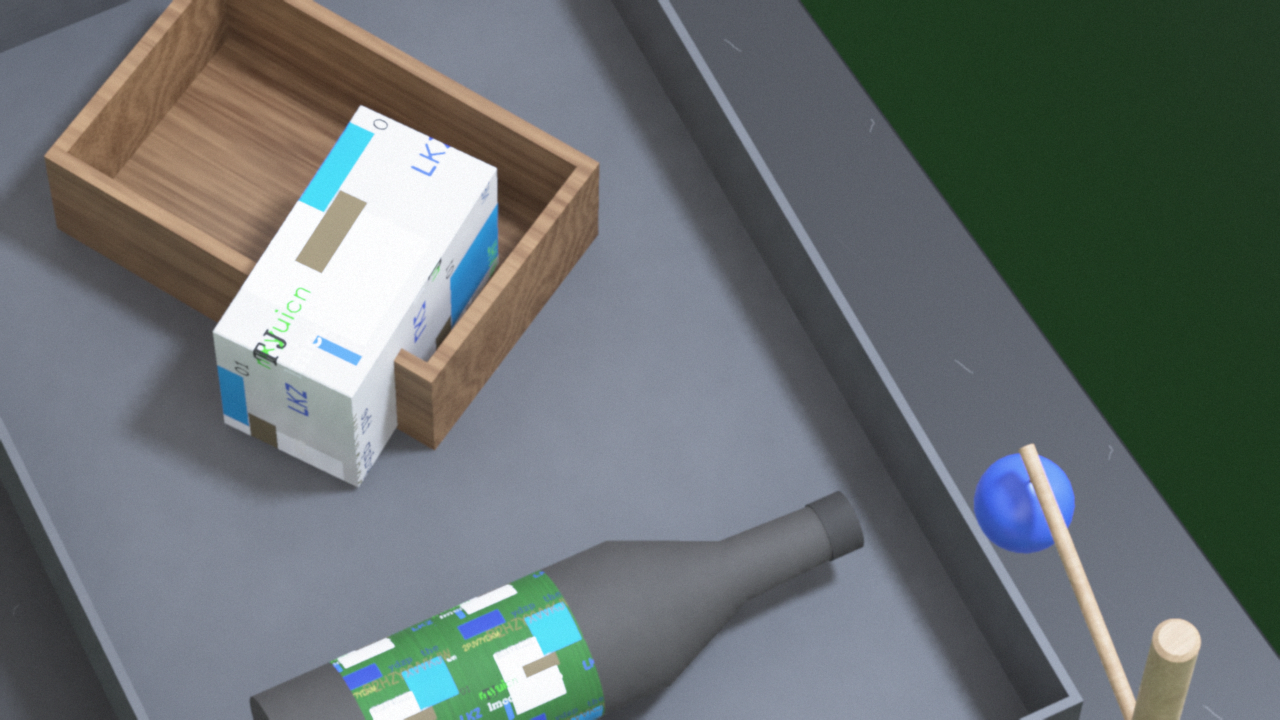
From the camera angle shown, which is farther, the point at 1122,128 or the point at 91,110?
the point at 1122,128

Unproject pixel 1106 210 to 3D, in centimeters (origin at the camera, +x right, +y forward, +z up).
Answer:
(27.9, 286.8, 9.0)

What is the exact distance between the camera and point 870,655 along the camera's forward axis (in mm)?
2326

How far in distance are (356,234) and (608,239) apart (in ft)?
0.55

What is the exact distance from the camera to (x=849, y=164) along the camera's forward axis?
246.2cm

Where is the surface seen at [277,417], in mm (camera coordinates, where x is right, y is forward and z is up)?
(-177, 2339, -28)

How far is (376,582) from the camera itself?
2340 mm

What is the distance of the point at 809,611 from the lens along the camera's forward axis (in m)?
2.34

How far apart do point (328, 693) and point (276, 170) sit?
336 millimetres

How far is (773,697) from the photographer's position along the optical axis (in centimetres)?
231.4

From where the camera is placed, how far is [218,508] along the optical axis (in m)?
2.36

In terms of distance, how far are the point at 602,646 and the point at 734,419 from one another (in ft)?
0.61

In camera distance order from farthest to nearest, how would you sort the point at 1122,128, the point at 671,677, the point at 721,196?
the point at 1122,128, the point at 721,196, the point at 671,677

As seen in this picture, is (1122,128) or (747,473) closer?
(747,473)

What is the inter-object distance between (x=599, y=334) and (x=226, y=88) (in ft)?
0.79

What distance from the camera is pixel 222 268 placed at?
235.1cm

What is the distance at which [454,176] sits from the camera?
2.34m
